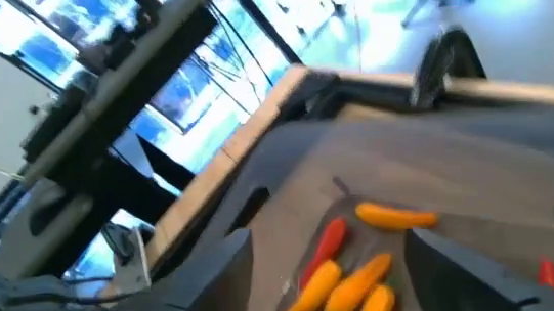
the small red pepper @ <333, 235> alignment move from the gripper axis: right 0.4 inches and down 2.7 inches
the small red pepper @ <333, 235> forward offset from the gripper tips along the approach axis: 4.9 inches
